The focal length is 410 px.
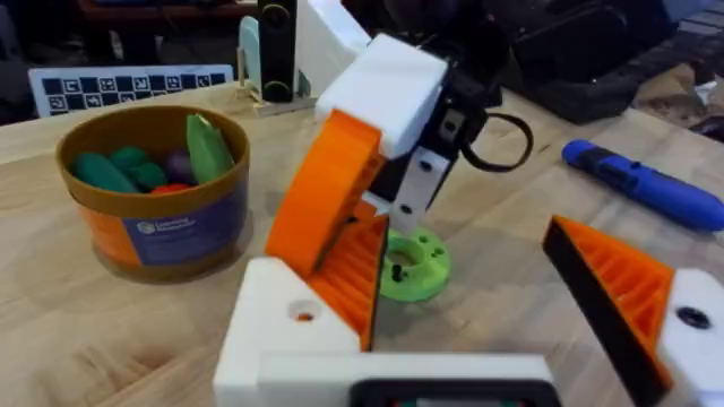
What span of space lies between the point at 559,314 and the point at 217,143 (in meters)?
0.34

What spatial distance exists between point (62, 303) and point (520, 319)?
37.4 cm

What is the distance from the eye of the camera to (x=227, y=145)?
386mm

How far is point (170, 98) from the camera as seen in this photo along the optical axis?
0.61m

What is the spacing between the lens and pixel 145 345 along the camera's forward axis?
0.30 metres

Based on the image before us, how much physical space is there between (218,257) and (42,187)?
221mm

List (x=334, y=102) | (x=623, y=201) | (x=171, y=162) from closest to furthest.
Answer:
(x=334, y=102), (x=171, y=162), (x=623, y=201)

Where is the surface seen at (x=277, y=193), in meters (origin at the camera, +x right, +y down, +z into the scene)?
(-0.090, -0.015, 0.458)

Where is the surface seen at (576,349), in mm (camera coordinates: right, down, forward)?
(182, 119, 344)

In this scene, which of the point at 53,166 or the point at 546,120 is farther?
the point at 546,120

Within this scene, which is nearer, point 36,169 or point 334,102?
point 334,102

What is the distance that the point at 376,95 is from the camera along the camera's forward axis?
13.9 centimetres

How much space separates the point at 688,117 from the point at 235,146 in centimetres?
147.2

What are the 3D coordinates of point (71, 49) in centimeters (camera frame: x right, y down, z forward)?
(-184.7, -102.1, 264.8)

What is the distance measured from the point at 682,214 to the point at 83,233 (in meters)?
0.66

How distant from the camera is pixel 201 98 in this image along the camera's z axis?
61.8 centimetres

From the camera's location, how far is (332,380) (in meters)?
0.09

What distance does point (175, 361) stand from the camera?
11.48 inches

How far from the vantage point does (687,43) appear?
151.7 cm

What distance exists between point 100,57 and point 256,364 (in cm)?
289.9

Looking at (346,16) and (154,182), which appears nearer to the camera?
(346,16)

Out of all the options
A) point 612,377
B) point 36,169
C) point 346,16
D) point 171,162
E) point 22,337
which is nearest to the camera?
point 346,16

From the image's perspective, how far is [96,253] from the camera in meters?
0.36
